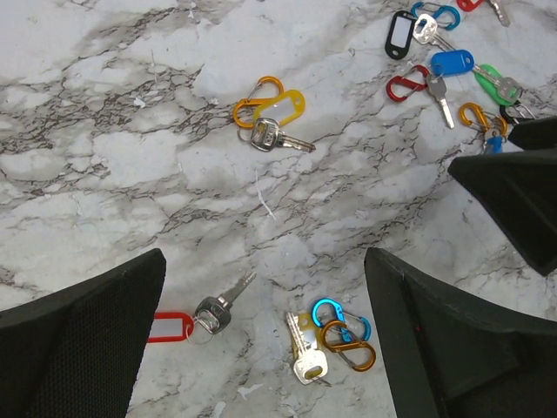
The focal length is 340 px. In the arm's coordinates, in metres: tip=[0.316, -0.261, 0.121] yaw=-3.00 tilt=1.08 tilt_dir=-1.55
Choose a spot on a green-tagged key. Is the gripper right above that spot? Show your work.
Green-tagged key: at (503, 89)
Going straight down, the gripper lands at: (239, 265)
Error right in the picture ≈ 0.247 m
Error up in the picture ≈ 0.166 m
Picture right, in the arm's axes = (cos(yaw), sin(yaw)) = (cos(-3.00), sin(-3.00)) = (-0.990, -0.141)
Picture up, in the arm's axes = (-sin(yaw), cos(yaw)) = (0.141, -0.990)
Move = error right × picture right + error up × picture up = 0.247 × (-0.990, -0.141) + 0.166 × (0.141, -0.990) = (-0.221, -0.199) m
New position = tip + move = (0.316, -0.261) + (-0.221, -0.199) = (0.095, -0.460) m
Distance to move = √((-0.221)² + (-0.199)²) = 0.297 m
Lined up (within 0.02 m)? 0.297 ≥ 0.02, so no
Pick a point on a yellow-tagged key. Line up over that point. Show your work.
Yellow-tagged key: at (287, 106)
Going straight down, the gripper lands at: (239, 265)
Error right in the picture ≈ 0.035 m
Error up in the picture ≈ 0.124 m
Picture right, in the arm's axes = (cos(yaw), sin(yaw)) = (cos(-3.00), sin(-3.00)) = (-0.990, -0.141)
Picture up, in the arm's axes = (-sin(yaw), cos(yaw)) = (0.141, -0.990)
Move = error right × picture right + error up × picture up = 0.035 × (-0.990, -0.141) + 0.124 × (0.141, -0.990) = (-0.017, -0.128) m
New position = tip + move = (0.316, -0.261) + (-0.017, -0.128) = (0.299, -0.389) m
Distance to move = √((-0.017)² + (-0.128)²) = 0.129 m
Lined up before moving (within 0.02 m)? 0.129 ≥ 0.02, so no
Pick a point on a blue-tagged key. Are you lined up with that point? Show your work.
Blue-tagged key: at (453, 63)
Going straight down, the gripper lands at: (239, 265)
Error right in the picture ≈ 0.194 m
Error up in the picture ≈ 0.186 m
Picture right, in the arm's axes = (cos(yaw), sin(yaw)) = (cos(-3.00), sin(-3.00)) = (-0.990, -0.141)
Picture up, in the arm's axes = (-sin(yaw), cos(yaw)) = (0.141, -0.990)
Move = error right × picture right + error up × picture up = 0.194 × (-0.990, -0.141) + 0.186 × (0.141, -0.990) = (-0.166, -0.211) m
New position = tip + move = (0.316, -0.261) + (-0.166, -0.211) = (0.150, -0.472) m
Distance to move = √((-0.166)² + (-0.211)²) = 0.268 m
Lined up (within 0.02 m)? 0.268 ≥ 0.02, so no
